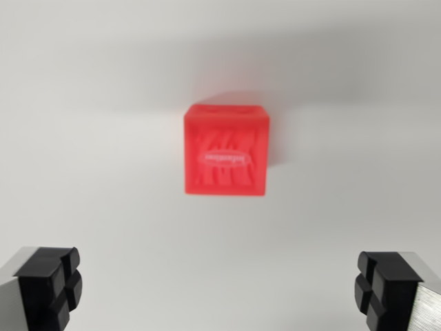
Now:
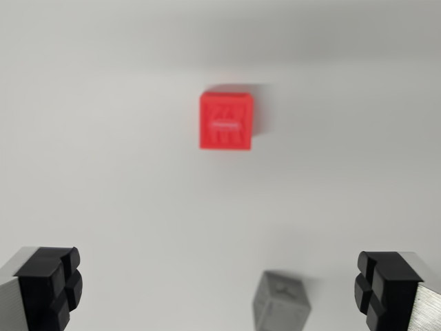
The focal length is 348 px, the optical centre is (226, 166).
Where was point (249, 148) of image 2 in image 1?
[262, 194]
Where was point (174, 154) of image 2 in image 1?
[152, 194]
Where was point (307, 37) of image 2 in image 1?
[349, 22]
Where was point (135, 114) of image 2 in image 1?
[93, 137]
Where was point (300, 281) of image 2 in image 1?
out of view
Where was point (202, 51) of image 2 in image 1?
[190, 44]
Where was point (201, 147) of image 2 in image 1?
[188, 192]
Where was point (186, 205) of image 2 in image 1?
[170, 264]
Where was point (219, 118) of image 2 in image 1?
[215, 148]
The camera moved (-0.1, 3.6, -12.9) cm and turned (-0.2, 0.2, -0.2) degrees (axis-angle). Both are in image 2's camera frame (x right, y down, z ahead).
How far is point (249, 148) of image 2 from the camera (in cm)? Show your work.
In image 1: (262, 194)
Lens distortion: small
Corrected for the turn = (262, 194) rotated by (0.2, -0.2, 0.2) degrees = (261, 193)
Parallax in y = 193 - 148 = 45 px
Pixels from centre = 193 - 166 = 27 px
Depth = (focal length × move down - pixels from centre × move ahead) / parallax = (348 × 3.6 - 27 × (-12.9)) / 45 = (1252.8 - (-348.3)) / 45 = 1601.1 / 45 = 35.6 cm
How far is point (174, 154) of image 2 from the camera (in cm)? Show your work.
In image 1: (152, 194)
Lens distortion: small
Corrected for the turn = (152, 194) rotated by (0.2, -0.2, 0.2) degrees = (151, 193)
Parallax in y = 193 - 154 = 39 px
Pixels from centre = 193 - 166 = 27 px
Depth = (focal length × move down - pixels from centre × move ahead) / parallax = (348 × 3.6 - 27 × (-12.9)) / 39 = (1252.8 - (-348.3)) / 39 = 1601.1 / 39 = 41.1 cm
